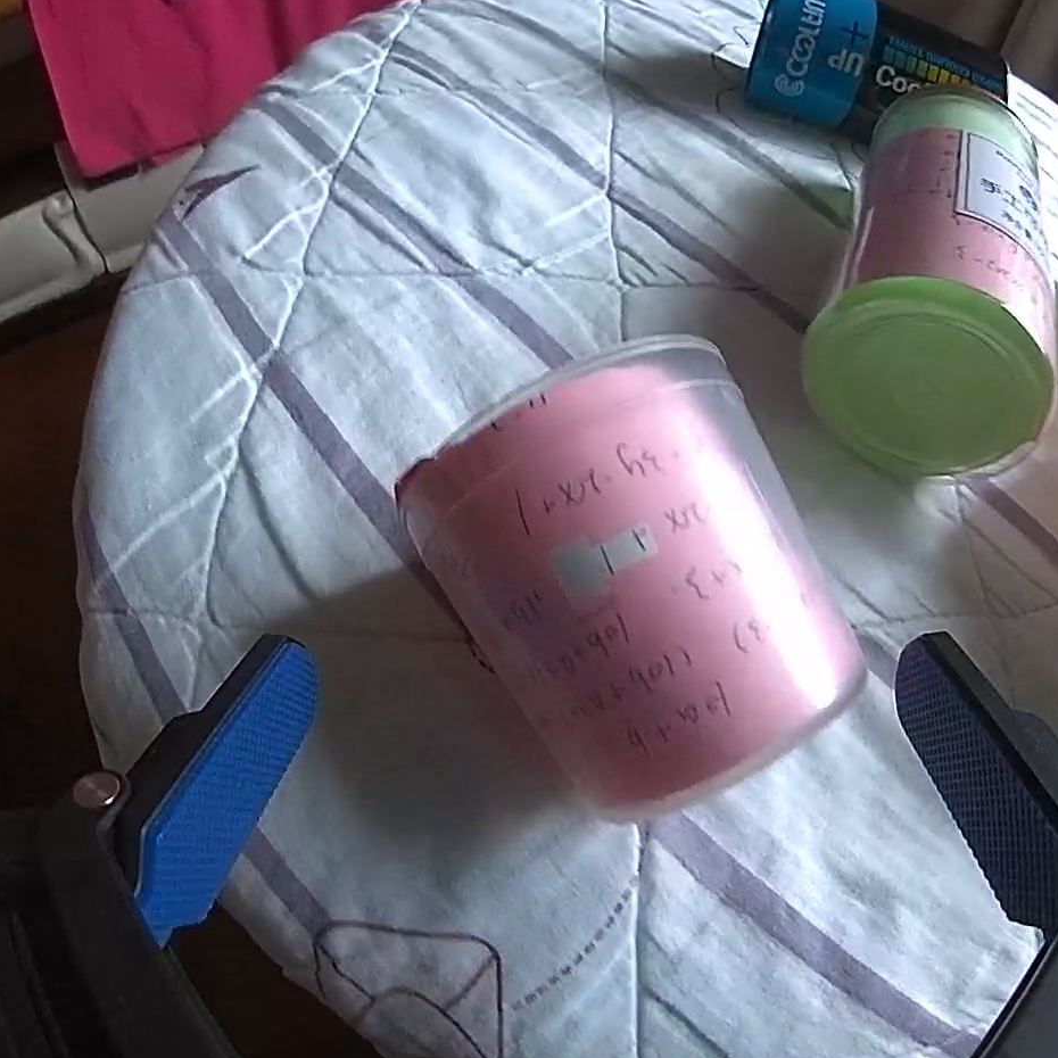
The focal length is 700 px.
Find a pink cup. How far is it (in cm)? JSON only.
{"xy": [606, 528], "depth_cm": 10.2}
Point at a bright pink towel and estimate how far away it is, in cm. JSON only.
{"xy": [146, 75], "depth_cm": 72.3}
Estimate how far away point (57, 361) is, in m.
0.969
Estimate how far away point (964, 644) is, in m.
0.157
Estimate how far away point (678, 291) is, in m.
0.209
